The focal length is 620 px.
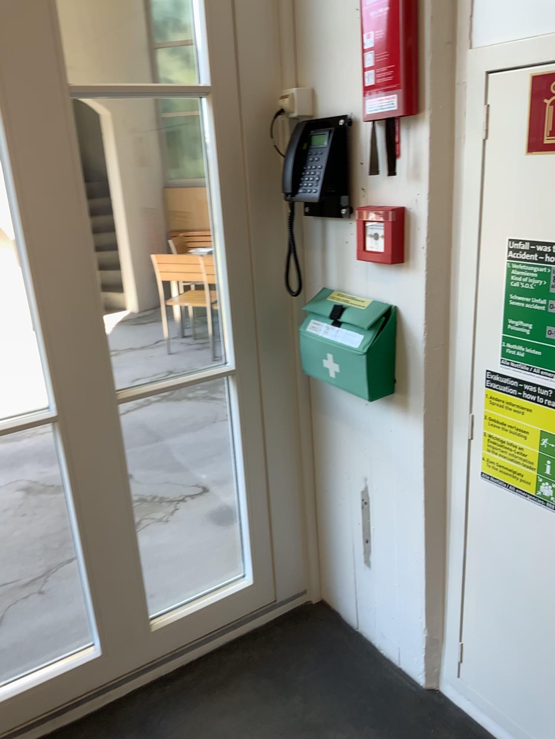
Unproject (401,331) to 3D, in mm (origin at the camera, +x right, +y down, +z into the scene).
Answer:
(321, -75, 1581)

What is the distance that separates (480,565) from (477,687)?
1.26 feet

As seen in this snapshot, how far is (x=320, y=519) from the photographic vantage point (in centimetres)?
217

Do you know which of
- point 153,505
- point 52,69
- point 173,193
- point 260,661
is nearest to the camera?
point 52,69

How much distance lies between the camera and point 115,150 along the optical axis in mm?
3053

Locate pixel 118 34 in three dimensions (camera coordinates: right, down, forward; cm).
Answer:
(-69, -143, 271)

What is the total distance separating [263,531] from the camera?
210 centimetres

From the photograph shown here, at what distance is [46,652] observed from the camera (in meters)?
2.06

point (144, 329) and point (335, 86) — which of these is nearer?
point (335, 86)

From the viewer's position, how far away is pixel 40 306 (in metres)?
1.53

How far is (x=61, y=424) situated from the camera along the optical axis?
162 cm

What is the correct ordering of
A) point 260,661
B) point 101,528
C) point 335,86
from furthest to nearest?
point 260,661 → point 101,528 → point 335,86

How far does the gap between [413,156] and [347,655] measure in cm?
155

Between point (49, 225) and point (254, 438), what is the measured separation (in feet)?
2.96

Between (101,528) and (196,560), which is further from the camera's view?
(196,560)

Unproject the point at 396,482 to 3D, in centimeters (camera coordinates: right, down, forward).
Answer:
(34, 34, 175)

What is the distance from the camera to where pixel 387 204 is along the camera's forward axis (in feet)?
4.97

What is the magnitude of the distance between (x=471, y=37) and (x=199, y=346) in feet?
5.87

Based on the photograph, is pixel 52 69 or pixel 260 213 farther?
pixel 260 213

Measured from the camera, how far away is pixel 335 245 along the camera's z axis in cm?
175

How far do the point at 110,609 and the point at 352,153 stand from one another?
146 centimetres

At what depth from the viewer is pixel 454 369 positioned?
1.54 meters

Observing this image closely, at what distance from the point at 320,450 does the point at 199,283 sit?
73 cm
